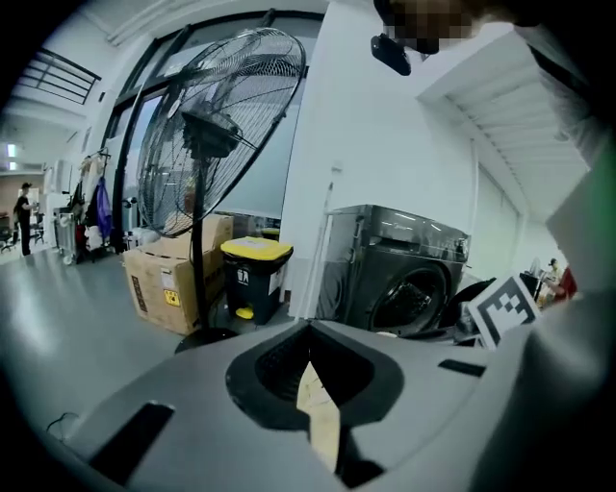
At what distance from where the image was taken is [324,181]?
3.606 feet

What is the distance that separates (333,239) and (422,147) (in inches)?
57.86

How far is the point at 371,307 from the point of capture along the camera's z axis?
0.48 meters

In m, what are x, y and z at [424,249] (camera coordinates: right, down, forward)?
(0.410, 0.004, 0.427)

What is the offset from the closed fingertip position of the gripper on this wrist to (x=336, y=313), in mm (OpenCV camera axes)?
(120, 235, 490)

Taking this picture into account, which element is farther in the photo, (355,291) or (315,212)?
(315,212)

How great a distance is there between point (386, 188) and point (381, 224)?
99.4 centimetres

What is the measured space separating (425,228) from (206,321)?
0.96 m

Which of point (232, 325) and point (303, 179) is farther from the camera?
point (303, 179)

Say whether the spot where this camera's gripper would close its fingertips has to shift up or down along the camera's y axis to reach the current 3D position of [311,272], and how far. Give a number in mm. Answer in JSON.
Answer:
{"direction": "down", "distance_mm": 70}

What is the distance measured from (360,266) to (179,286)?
0.84 metres

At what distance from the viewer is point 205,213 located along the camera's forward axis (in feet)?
1.51

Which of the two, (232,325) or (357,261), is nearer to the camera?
(357,261)

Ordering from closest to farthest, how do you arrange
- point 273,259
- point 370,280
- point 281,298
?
point 370,280
point 273,259
point 281,298

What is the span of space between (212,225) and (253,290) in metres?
0.56

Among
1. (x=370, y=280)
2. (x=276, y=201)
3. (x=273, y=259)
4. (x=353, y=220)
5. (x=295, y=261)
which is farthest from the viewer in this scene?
(x=276, y=201)

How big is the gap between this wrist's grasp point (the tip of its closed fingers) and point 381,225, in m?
0.40

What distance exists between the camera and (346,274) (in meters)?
0.55

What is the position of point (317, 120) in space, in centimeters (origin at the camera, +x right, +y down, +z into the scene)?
(8.3, -107.0, 98.5)

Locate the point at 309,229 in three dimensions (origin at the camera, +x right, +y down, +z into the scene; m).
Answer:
(0.017, -0.152, 1.156)

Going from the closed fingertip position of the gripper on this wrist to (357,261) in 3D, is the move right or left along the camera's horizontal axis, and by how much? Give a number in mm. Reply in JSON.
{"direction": "right", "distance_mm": 158}

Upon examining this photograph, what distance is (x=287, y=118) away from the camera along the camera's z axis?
1.24 meters

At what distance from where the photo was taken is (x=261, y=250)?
0.83m

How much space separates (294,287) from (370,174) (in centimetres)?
114.0

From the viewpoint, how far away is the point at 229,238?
3.848ft

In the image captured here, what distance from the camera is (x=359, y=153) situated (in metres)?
1.07

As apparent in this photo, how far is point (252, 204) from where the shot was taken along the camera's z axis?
1413 millimetres
